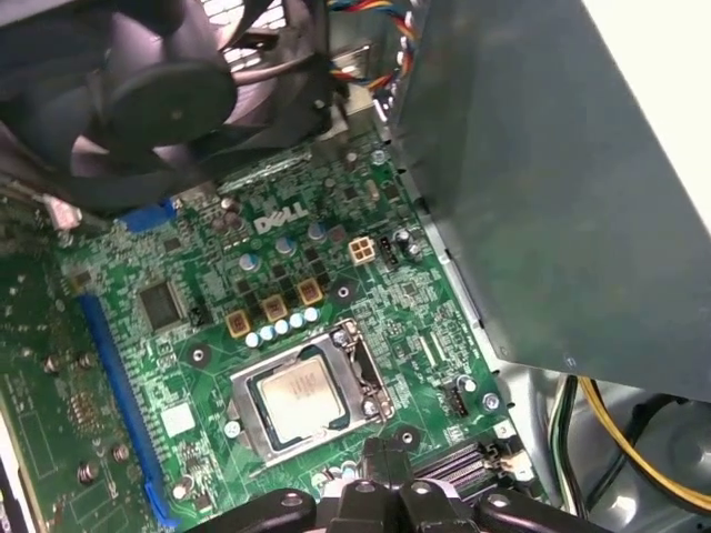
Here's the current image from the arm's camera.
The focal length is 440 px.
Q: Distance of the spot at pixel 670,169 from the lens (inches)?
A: Estimated at 3.1 inches.
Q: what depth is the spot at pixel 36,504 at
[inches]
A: Roughly 5.2 inches from the viewpoint.
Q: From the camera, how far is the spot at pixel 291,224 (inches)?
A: That's 8.6 inches.
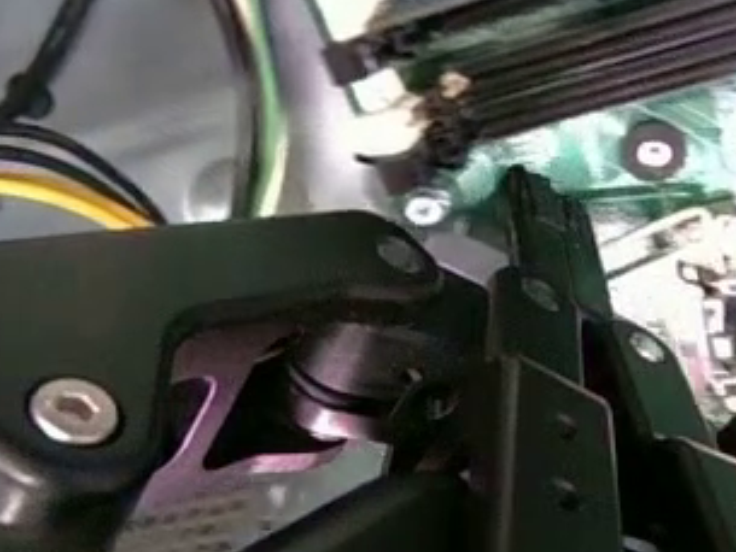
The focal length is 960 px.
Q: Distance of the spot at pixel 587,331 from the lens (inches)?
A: Estimated at 4.9 inches.
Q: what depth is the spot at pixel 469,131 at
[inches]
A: Roughly 6.4 inches from the viewpoint.
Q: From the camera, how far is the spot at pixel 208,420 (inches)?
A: That's 4.0 inches.
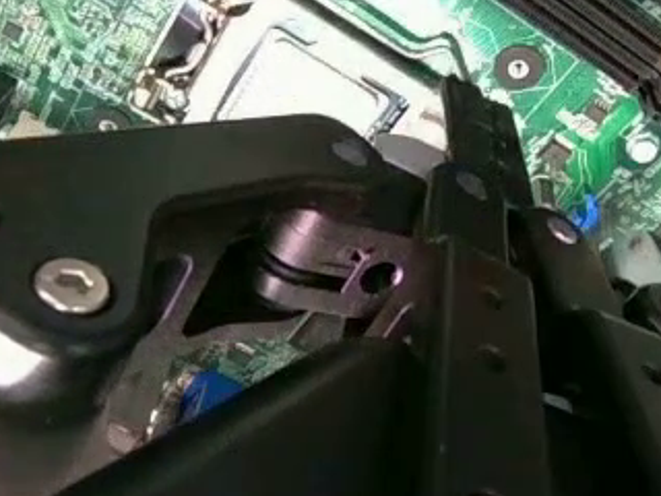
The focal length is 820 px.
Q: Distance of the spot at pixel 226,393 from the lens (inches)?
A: Estimated at 10.7 inches.
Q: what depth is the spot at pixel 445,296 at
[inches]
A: Roughly 3.6 inches from the viewpoint.
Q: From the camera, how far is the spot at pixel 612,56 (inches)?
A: That's 7.1 inches.
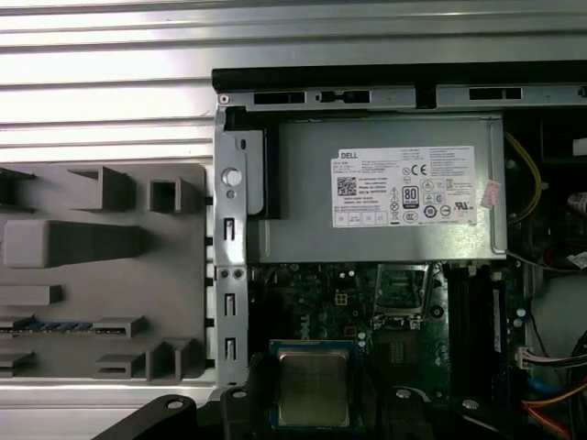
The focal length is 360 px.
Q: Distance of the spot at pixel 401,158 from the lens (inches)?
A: Estimated at 7.7 inches.
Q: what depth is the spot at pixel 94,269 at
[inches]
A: Roughly 13.8 inches from the viewpoint.
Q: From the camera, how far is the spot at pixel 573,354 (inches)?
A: That's 11.3 inches.
